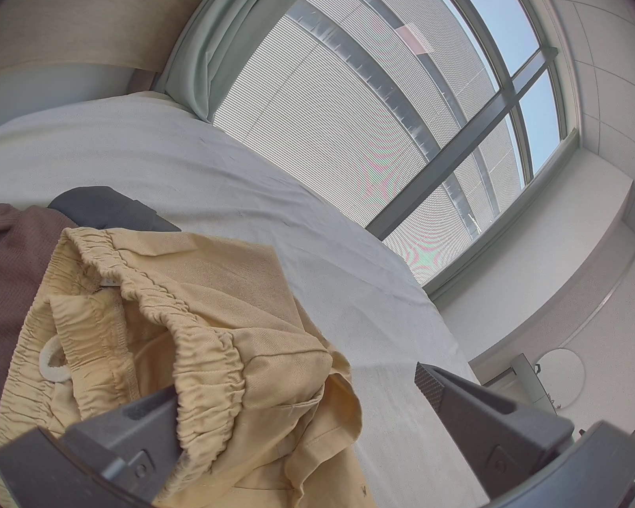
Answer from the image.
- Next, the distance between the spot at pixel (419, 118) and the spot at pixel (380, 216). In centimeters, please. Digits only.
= 74.2
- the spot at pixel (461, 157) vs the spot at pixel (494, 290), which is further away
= spot at pixel (494, 290)
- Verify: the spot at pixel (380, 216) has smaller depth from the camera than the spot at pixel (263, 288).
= nope
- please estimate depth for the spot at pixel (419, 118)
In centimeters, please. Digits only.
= 109.0
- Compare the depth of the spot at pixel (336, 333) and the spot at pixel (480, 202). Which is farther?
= spot at pixel (480, 202)
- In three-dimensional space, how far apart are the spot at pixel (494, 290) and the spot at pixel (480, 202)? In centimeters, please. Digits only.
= 84.3
